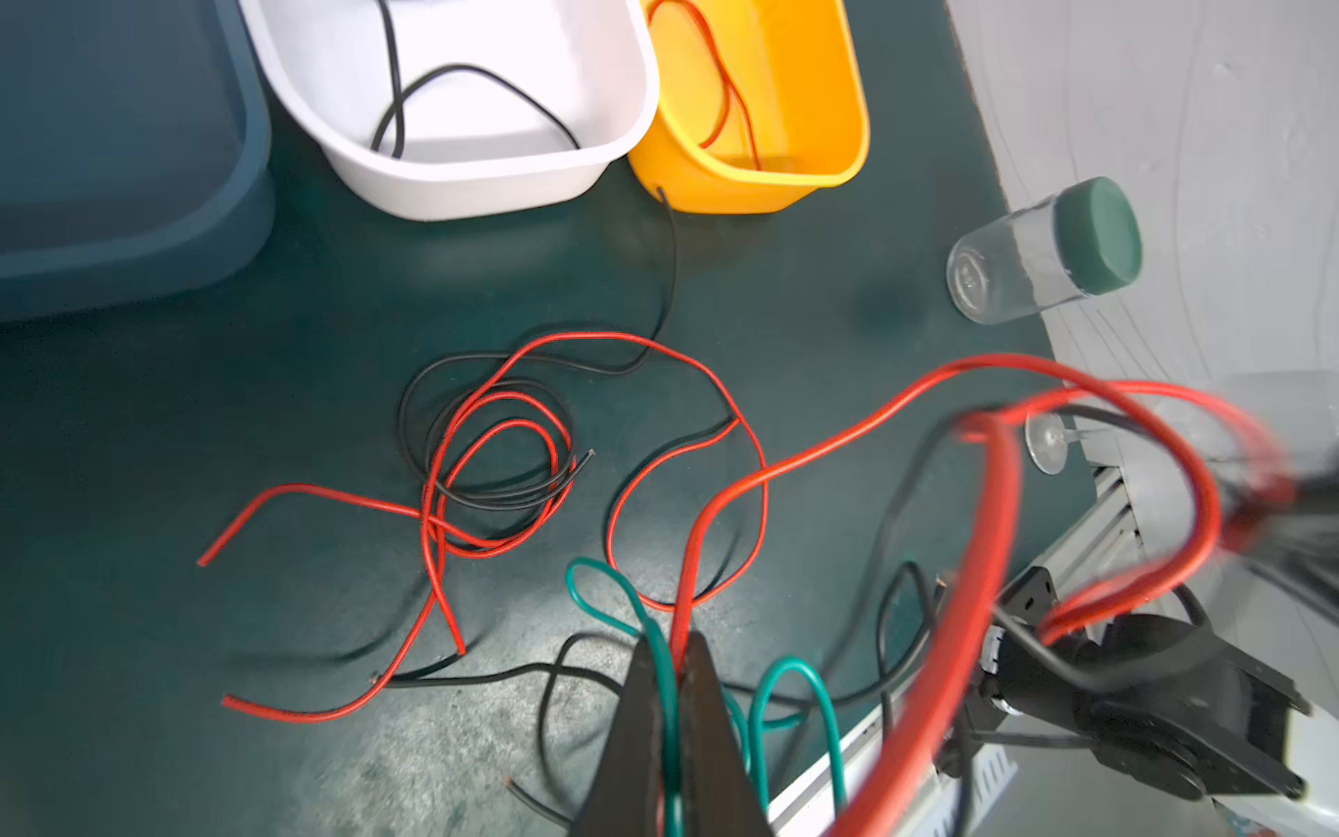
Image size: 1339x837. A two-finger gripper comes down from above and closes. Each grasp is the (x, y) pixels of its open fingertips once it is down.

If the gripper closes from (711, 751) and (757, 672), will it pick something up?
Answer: Yes

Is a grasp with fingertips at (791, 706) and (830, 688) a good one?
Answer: Yes

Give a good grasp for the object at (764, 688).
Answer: [[736, 666], [821, 748]]

